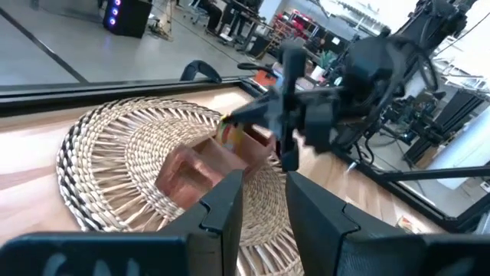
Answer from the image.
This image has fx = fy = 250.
**aim check on the sachet near (229, 137), tolerance 0.039m
Answer in JSON.**
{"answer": false}

**For this image, determine the depth of the sachet near (229, 137). I need it in meters. Answer in JSON.**
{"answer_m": 0.367}

